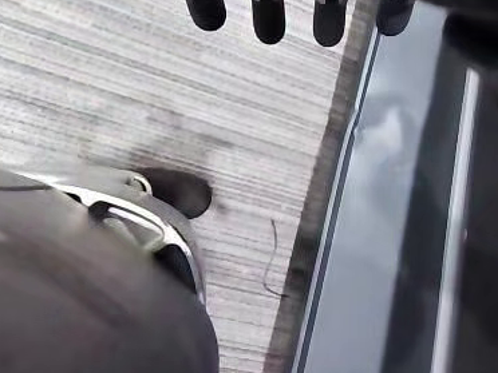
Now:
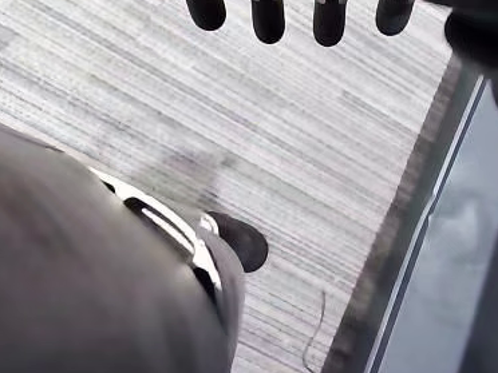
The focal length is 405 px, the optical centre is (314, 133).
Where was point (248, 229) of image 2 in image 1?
[186, 177]
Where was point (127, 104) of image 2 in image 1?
[29, 76]
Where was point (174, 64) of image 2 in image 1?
[71, 25]
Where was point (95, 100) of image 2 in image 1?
out of view
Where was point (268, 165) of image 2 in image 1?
[195, 111]
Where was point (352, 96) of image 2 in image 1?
hidden
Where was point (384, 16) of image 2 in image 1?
on the gripper
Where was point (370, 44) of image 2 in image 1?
out of view
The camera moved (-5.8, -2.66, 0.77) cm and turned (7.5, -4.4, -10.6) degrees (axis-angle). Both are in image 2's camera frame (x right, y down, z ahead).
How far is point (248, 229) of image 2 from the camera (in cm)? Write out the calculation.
In image 1: (186, 177)
Lens distortion: small
Corrected for the turn = (186, 177) rotated by (-7.5, 4.4, 10.6) degrees = (207, 208)
Disparity in x = 207 - 248 = -41 px
Pixels from centre = 207 - 314 = -107 px
Depth = (focal length · move right - pixels from centre · move ahead) / disparity = (405 · (-5.8) - (-107) · 0.77) / (-41) = (-2349 - (-82.39)) / (-41) = -2266.61 / (-41) = 55.3 cm
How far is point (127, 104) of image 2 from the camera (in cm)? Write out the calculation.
In image 1: (29, 76)
Lens distortion: small
Corrected for the turn = (29, 76) rotated by (-7.5, 4.4, 10.6) degrees = (87, 85)
Disparity in x = 87 - 127 = -40 px
Pixels from centre = 87 - 314 = -227 px
Depth = (focal length · move right - pixels from centre · move ahead) / disparity = (405 · (-5.8) - (-227) · 0.77) / (-40) = (-2349 - (-174.79)) / (-40) = -2174.21 / (-40) = 54.4 cm
